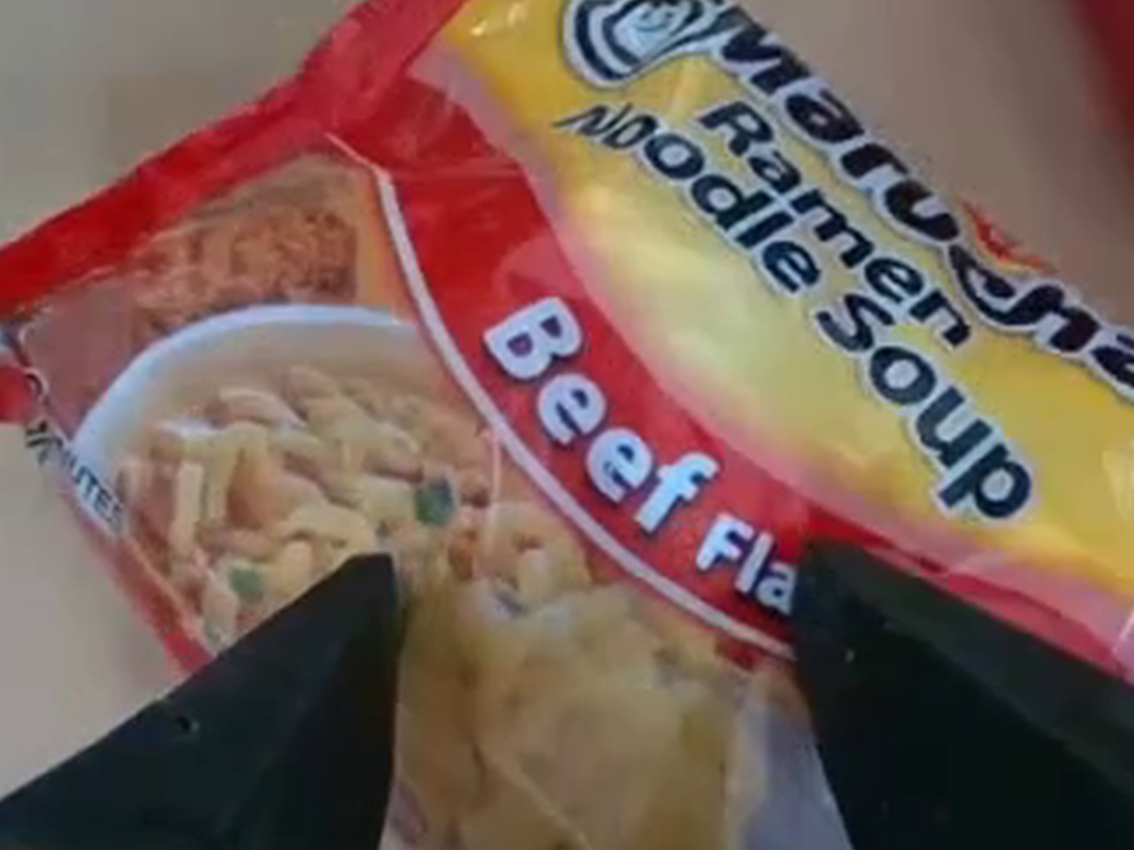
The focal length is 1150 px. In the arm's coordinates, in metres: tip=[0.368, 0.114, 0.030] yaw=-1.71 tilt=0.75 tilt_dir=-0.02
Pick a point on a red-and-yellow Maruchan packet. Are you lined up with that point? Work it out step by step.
Red-and-yellow Maruchan packet: at (537, 316)
Spot straight below the gripper: (605, 619)
Gap right in the picture ≈ -0.006 m
Gap up in the picture ≈ 0.028 m
Picture right, in the arm's axes = (cos(yaw), sin(yaw)) = (cos(-1.71), sin(-1.71)) = (-0.139, -0.990)
Picture up, in the arm's axes = (-sin(yaw), cos(yaw)) = (0.990, -0.139)
Move = gap right × picture right + gap up × picture up = -0.006 × (-0.139, -0.990) + 0.028 × (0.990, -0.139) = (0.029, 0.002) m
Target = tip + move = (0.368, 0.114) + (0.029, 0.002) = (0.397, 0.116) m
Length of the move = √(0.029² + 0.002²) = 0.029 m
Lined up (within 0.02 m)? 0.029 ≥ 0.02, so no
